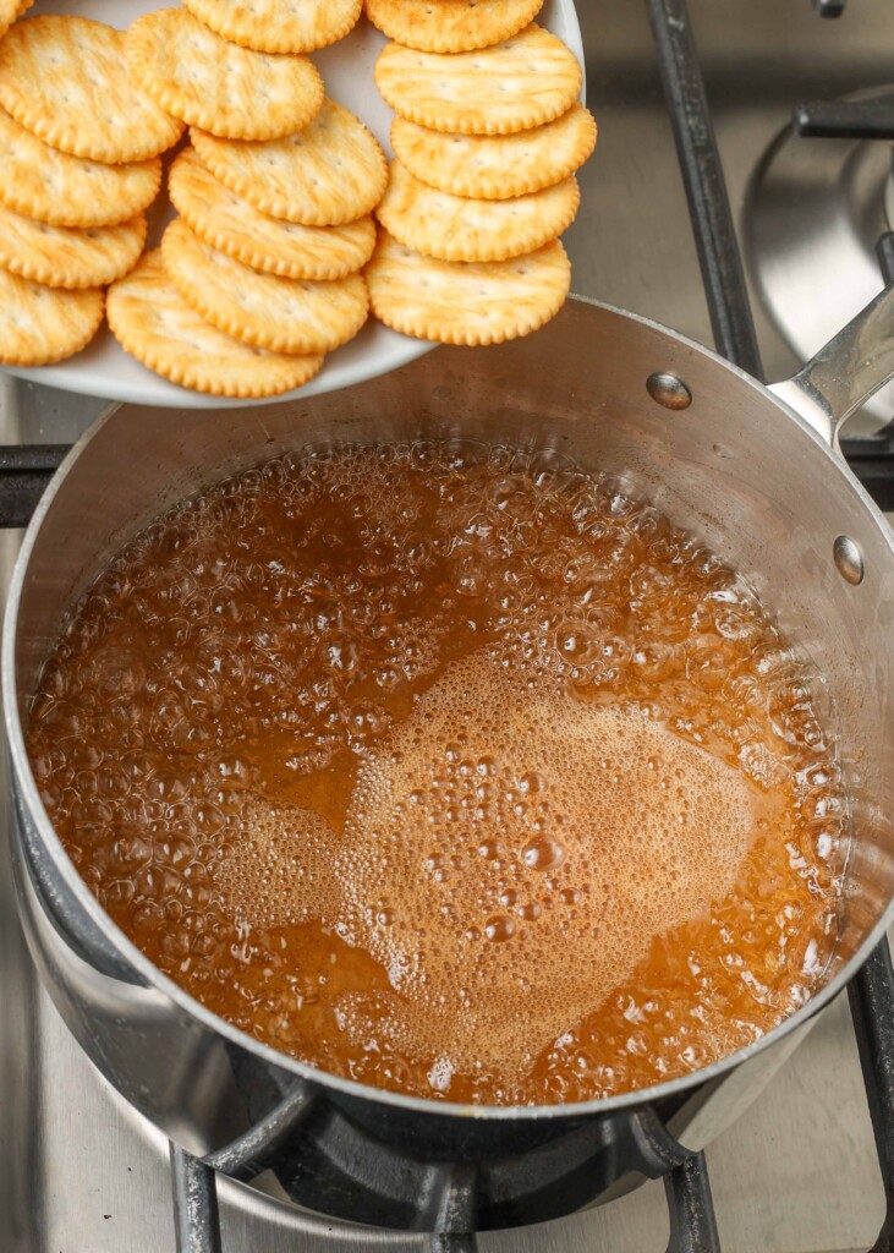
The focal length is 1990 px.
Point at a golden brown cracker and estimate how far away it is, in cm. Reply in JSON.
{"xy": [196, 343], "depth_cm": 42.1}
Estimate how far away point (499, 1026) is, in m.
0.445
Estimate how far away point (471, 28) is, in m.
0.448
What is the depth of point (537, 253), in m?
0.447
